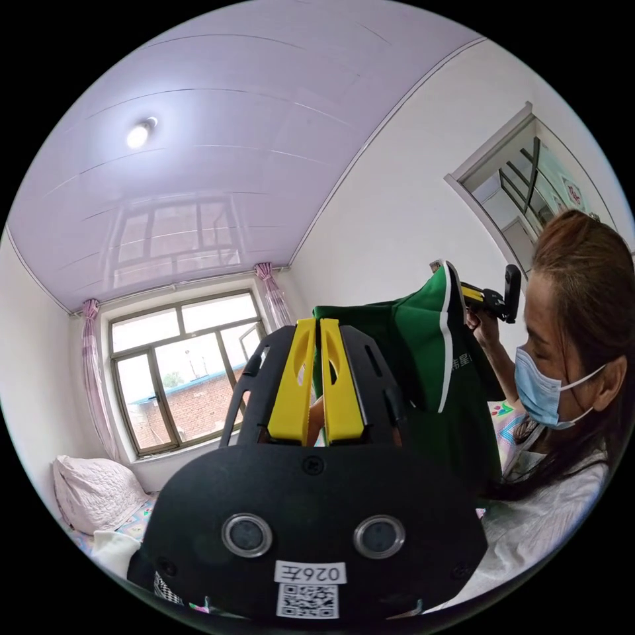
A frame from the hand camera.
* **the spot at (254, 337) z-depth:** 2.74 meters
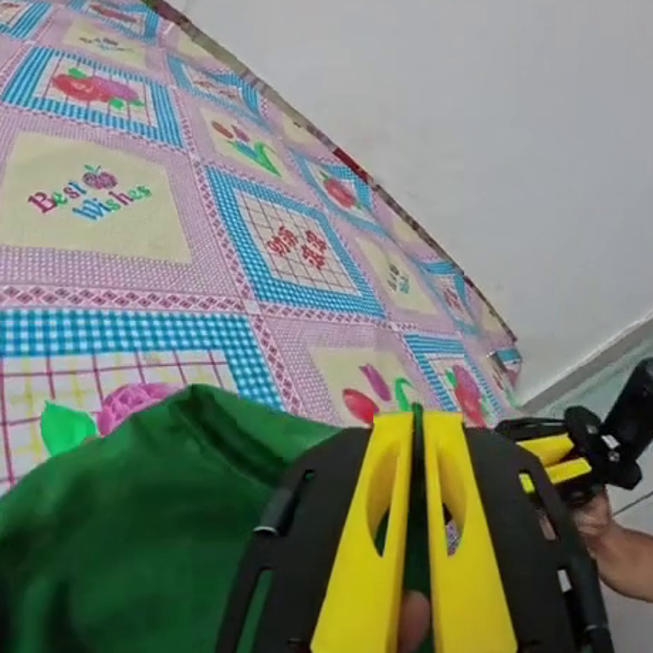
* **the spot at (531, 615) z-depth:** 0.05 meters
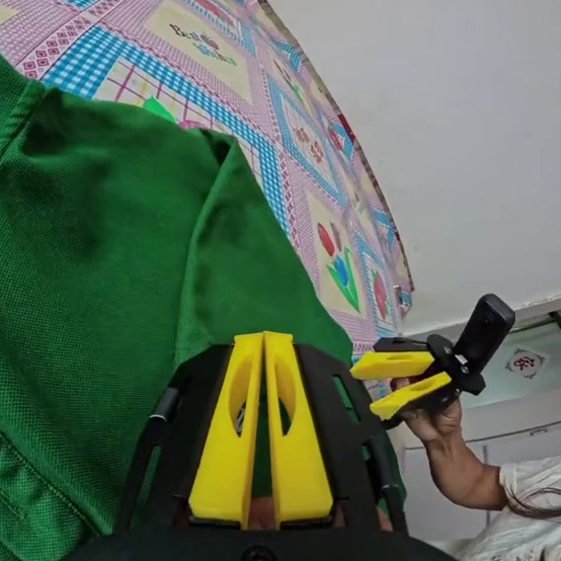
* **the spot at (193, 414) z-depth:** 0.08 meters
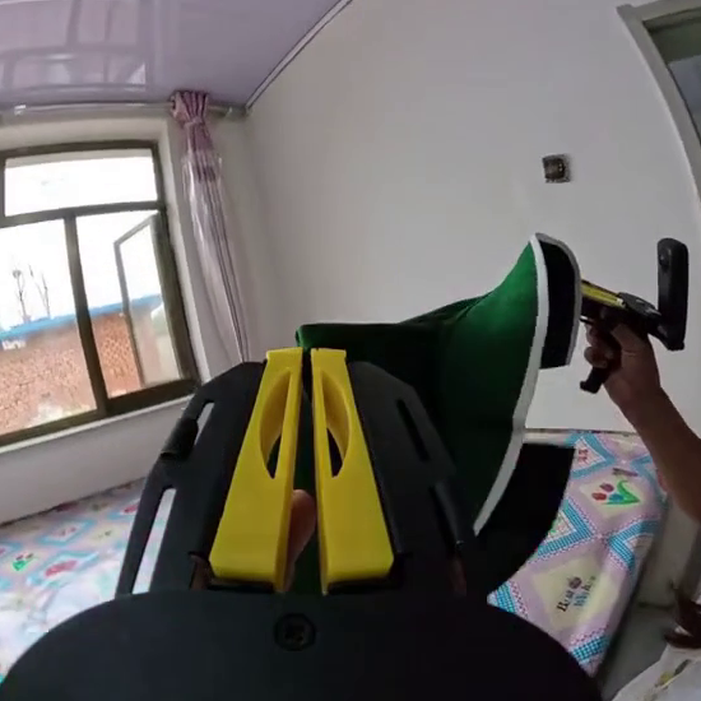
* **the spot at (495, 84) z-depth:** 1.30 meters
